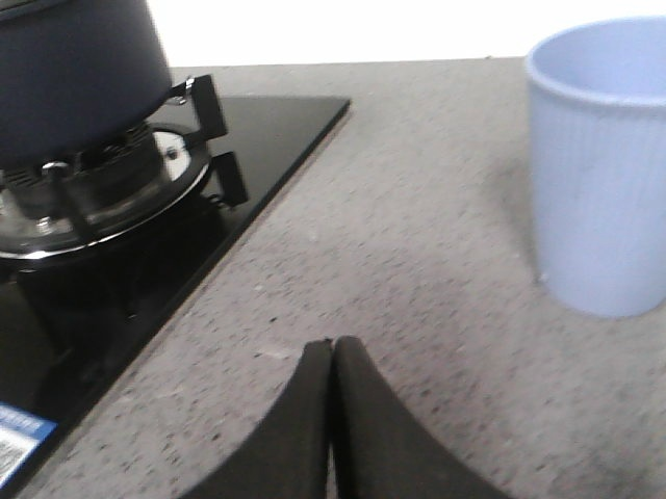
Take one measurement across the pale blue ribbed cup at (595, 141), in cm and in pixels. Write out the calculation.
Physical size ≈ 12.2 cm
Opposite edges: (595, 23), (595, 314)
Size in the image = 314 - 23 = 291 px
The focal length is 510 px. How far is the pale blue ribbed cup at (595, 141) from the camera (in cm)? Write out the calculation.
Depth = focal length * physical size / size in the image = 510 * 12.2 / 291 = 21.4 cm
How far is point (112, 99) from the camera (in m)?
0.307
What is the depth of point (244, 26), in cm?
56.8
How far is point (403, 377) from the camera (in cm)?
22.0
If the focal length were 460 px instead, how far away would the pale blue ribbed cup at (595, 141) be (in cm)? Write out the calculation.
Depth = focal length * physical size / size in the image = 460 * 12.2 / 291 = 19.3 cm
